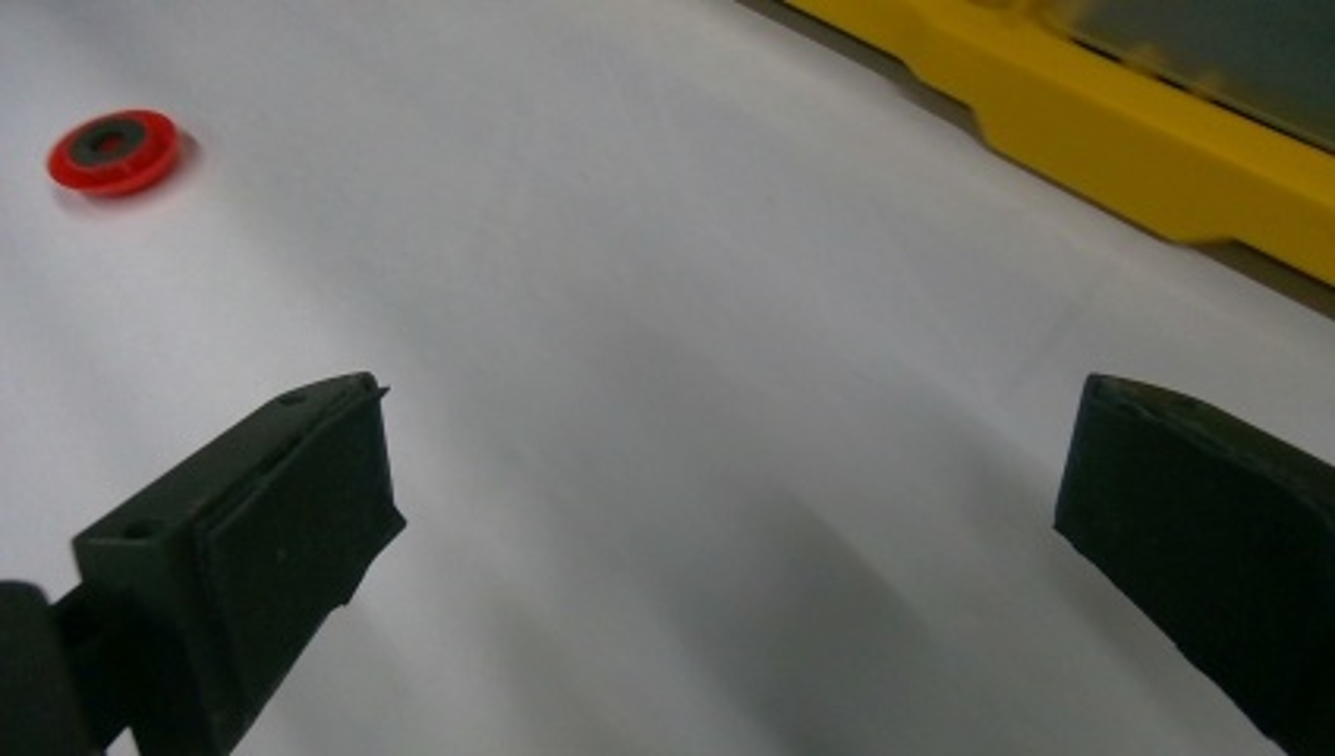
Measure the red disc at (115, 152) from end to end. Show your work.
Actual span: about 2.8 cm
Opposite edges: (51, 152), (174, 152)
Apparent span = 174 - 51 = 123 px
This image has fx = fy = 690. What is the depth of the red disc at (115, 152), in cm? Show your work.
Distance = focal length * actual span / apparent span = 690 * 2.8 / 123 = 15.7 cm
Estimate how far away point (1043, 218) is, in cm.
16.4
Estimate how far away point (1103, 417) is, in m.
0.08
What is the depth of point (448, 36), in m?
0.20
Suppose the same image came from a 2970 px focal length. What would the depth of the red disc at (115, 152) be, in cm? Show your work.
Distance = focal length * actual span / apparent span = 2970 * 2.8 / 123 = 67.6 cm
